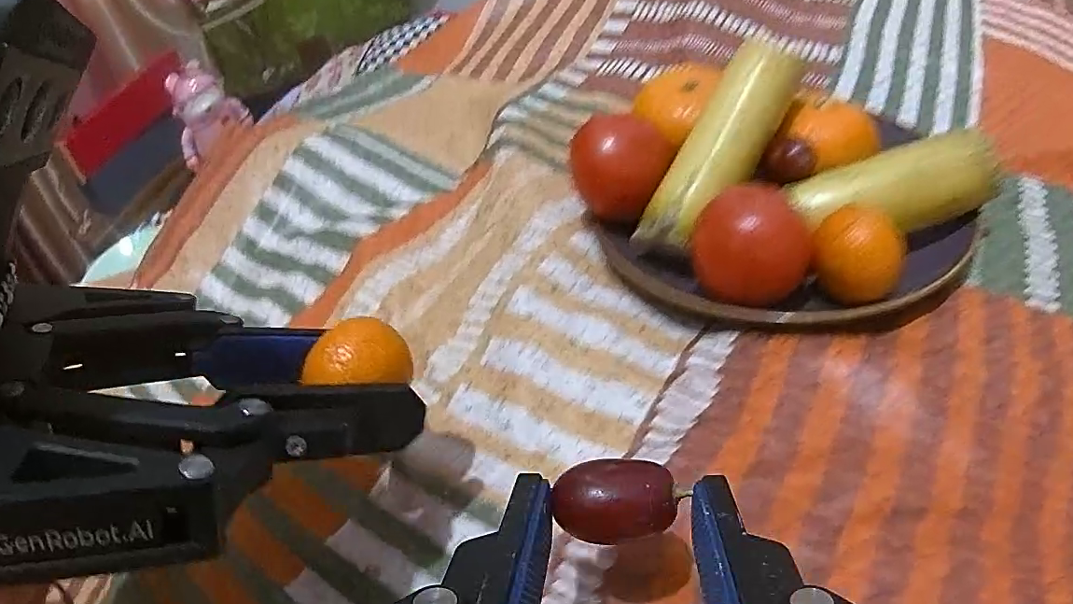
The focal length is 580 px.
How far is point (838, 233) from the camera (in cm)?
19.8
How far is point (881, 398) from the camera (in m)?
0.184
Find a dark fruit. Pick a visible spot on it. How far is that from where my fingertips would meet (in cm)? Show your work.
Where the fingertips would meet: at (621, 513), depth ≈ 12.9 cm
Dark fruit: at (598, 500), depth ≈ 11.4 cm
Forward = object depth − fingertip depth = 11.4 − 12.9 = -1.5 cm
Right of the fingertips ≈ -0.5 cm
Down from the fingertips ≈ -0.7 cm
Distance = √(forward² + right² + down²) = √((-1.5)² + (-0.5)² + (-0.7)²) = 1.7 cm
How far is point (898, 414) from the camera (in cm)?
17.9
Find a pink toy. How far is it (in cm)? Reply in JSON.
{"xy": [200, 100], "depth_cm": 67.8}
